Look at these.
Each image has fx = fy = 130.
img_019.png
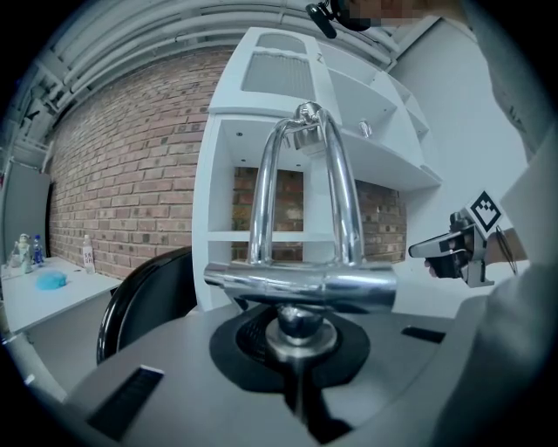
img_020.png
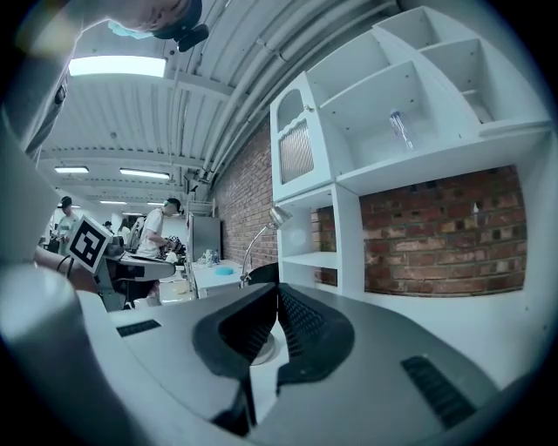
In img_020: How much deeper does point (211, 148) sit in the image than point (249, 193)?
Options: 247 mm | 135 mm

247 mm

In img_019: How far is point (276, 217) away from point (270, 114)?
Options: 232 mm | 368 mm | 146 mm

368 mm

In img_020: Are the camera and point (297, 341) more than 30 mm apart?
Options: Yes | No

Yes

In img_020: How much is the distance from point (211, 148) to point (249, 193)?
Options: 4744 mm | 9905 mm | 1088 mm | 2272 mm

1088 mm

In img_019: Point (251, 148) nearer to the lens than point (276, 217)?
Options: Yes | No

Yes

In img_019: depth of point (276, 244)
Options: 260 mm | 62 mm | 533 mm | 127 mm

533 mm

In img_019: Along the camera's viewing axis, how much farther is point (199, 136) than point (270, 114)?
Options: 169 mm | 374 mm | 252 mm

252 mm

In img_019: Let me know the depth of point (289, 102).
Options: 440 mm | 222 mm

222 mm

